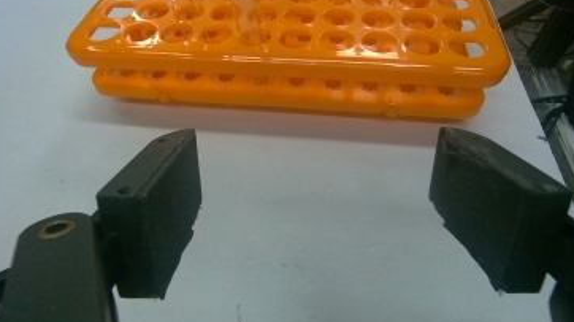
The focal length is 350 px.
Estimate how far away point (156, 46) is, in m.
0.188
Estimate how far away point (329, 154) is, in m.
0.201
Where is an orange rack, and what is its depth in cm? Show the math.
Location: (381, 45)
Endpoints: (68, 41), (501, 41)
Apparent span = 501 - 68 = 433 px
True span: about 23.8 cm
Distance from the camera = focal length * true span / apparent span = 350 * 23.8 / 433 = 19.2 cm
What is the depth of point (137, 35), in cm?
20.2
